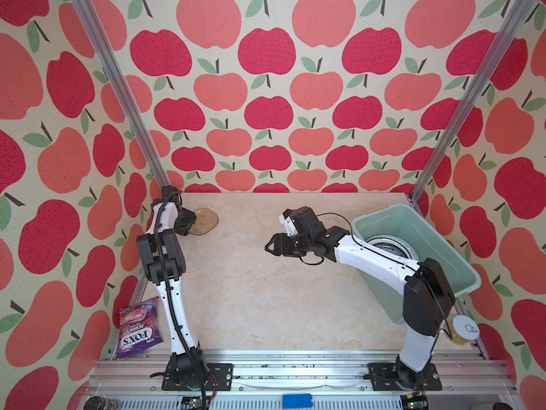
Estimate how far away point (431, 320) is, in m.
0.474
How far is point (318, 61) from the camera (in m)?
0.845
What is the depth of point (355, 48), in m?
0.819
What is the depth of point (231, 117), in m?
0.982
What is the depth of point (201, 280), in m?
0.960
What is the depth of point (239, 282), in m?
0.951
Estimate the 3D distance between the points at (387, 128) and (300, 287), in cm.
70.8
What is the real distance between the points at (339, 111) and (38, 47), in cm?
87.2
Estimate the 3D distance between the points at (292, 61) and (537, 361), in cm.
111.3
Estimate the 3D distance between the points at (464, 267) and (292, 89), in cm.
81.1
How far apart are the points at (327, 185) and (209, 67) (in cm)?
69.3
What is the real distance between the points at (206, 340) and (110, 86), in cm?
88.9
